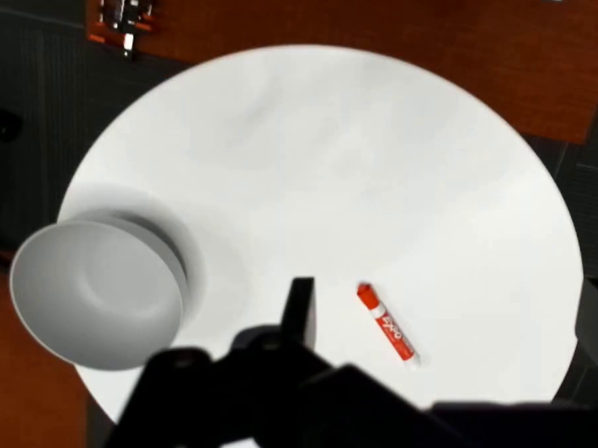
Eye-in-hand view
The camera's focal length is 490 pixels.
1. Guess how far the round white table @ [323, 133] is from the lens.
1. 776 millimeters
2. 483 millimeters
2
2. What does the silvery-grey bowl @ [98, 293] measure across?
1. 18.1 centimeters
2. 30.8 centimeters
1
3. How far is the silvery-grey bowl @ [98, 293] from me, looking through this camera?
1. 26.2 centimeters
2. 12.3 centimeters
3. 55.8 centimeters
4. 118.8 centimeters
3
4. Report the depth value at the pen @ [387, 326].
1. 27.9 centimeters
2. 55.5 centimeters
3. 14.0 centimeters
2
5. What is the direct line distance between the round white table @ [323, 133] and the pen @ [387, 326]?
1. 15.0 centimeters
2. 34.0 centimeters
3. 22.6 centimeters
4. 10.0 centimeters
3
